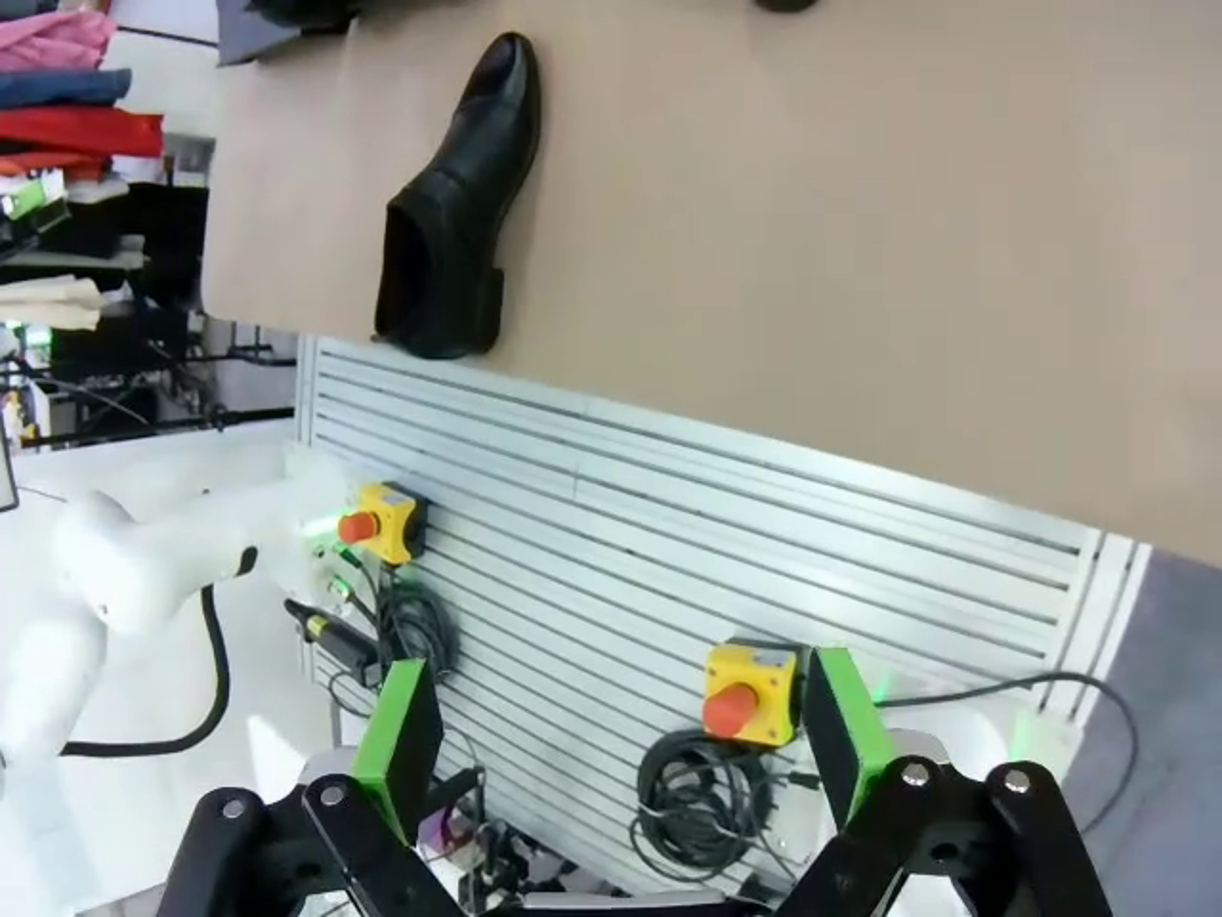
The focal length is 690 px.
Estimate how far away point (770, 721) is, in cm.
55.2
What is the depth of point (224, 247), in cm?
80.5
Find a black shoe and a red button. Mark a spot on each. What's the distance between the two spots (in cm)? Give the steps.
Black shoe: at (440, 297), depth: about 49.2 cm
Red button: at (732, 707), depth: about 53.9 cm
Difference in the image plane: about 39.3 cm
Depth difference = 53.9 - 49.2 = 4.7 cm
Straight-line distance = sqrt(difference in the image plane^2 + depth difference^2) = sqrt(39.3^2 + 4.7^2) = 39.6 cm
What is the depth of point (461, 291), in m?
0.50
